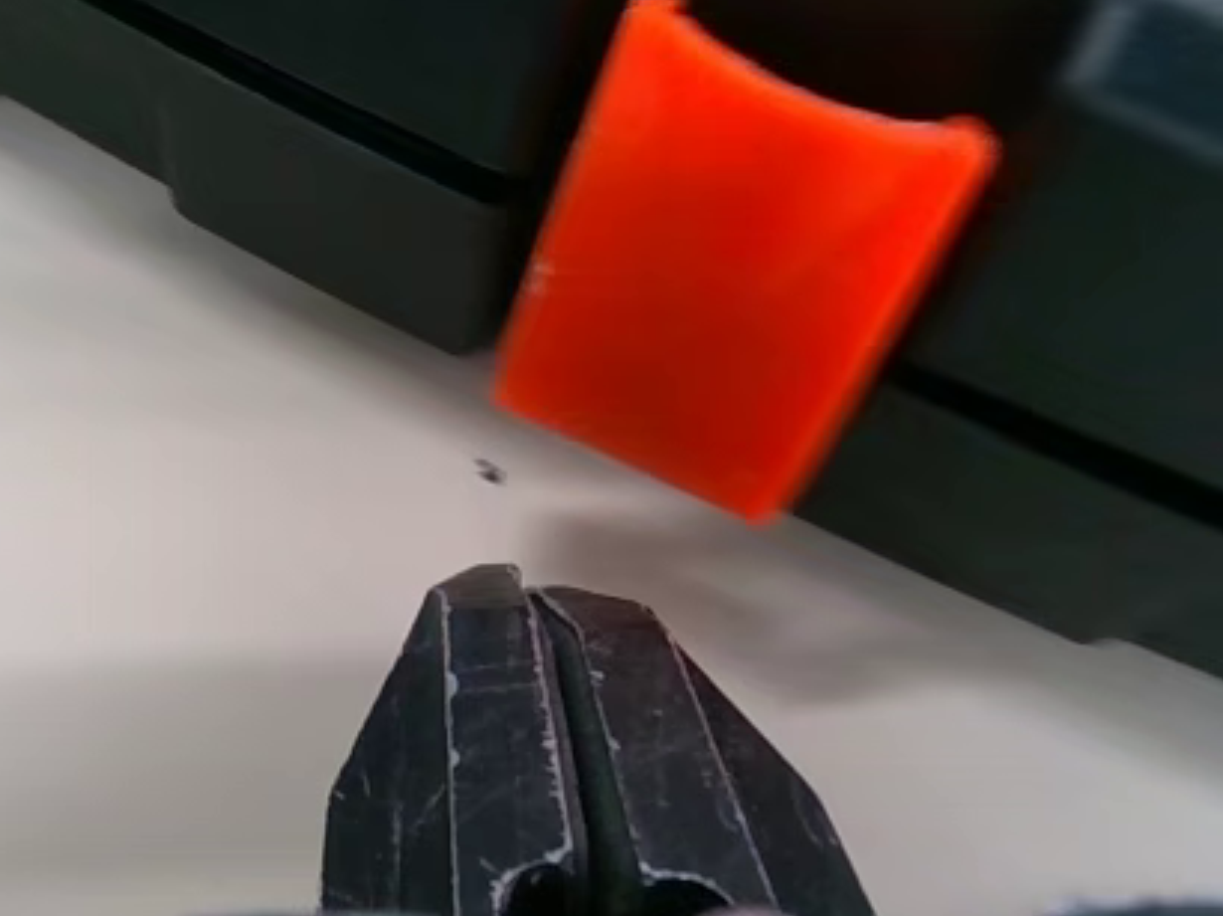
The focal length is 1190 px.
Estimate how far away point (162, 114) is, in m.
0.127
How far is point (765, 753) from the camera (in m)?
0.072
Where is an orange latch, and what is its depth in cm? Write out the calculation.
Location: (738, 252)
Opposite edges: (647, 470), (808, 91)
Apparent size = √((808 − 647)² + (470 − 91)²) = 412 px
Physical size ≈ 3.6 cm
Depth = focal length × physical size ÷ apparent size = 1190 × 3.6 ÷ 412 = 10.4 cm
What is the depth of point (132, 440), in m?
0.124
